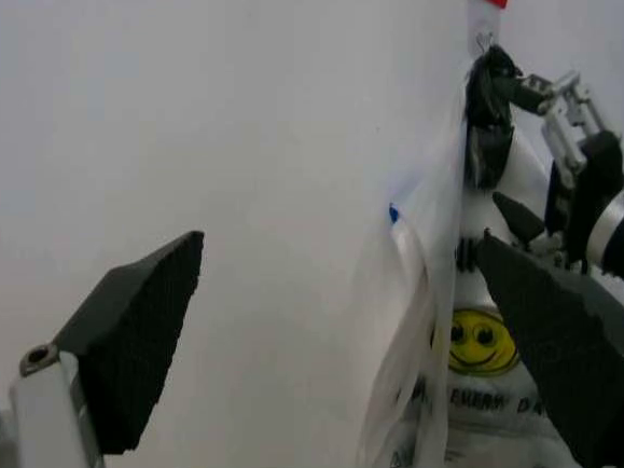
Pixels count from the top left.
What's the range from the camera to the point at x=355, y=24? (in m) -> 0.414 meters
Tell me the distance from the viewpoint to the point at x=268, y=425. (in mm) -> 447 millimeters
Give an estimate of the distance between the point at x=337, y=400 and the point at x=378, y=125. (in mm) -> 267 millimeters
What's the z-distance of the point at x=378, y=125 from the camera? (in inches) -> 16.9 inches
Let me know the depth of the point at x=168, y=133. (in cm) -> 40.0 centimeters
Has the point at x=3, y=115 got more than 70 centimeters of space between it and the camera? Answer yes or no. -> No
